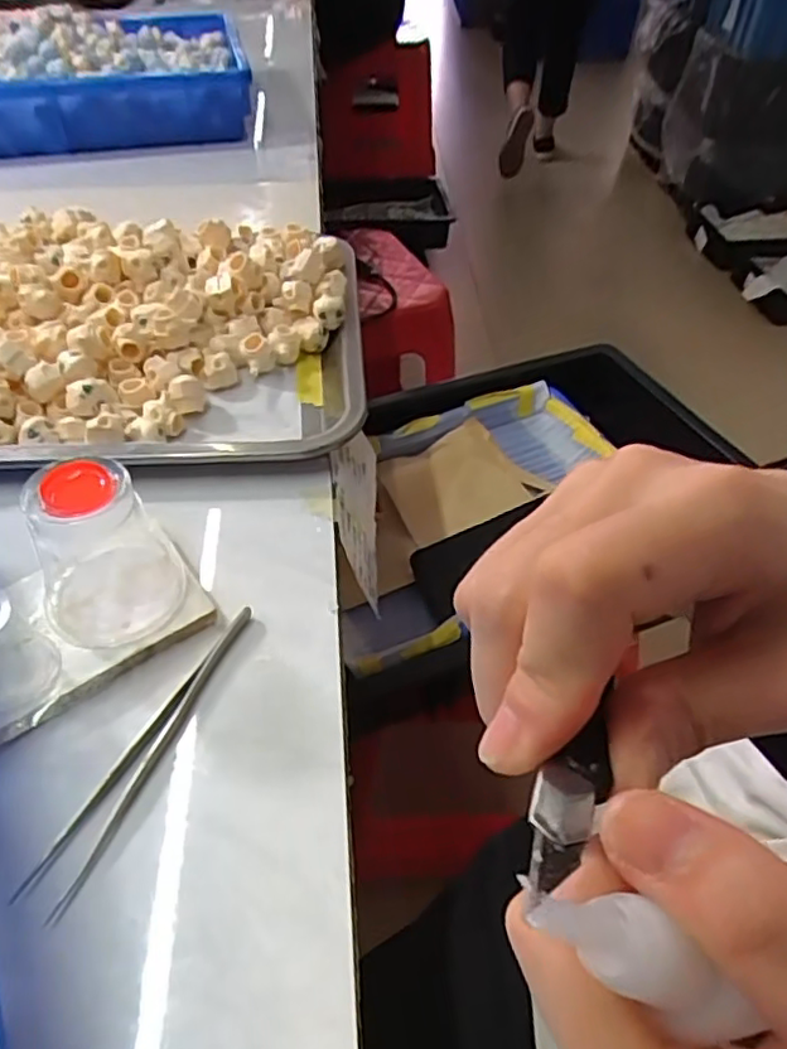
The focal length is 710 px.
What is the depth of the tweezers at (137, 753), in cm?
26.9
